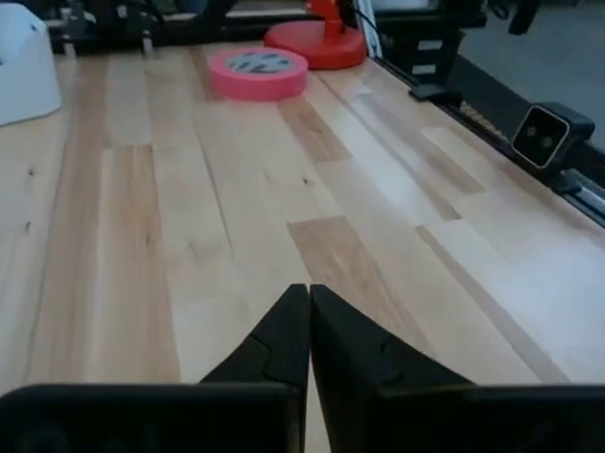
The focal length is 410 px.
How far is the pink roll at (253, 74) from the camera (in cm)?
47.8
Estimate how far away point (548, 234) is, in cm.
30.7
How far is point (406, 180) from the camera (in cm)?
35.2
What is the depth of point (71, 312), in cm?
24.1
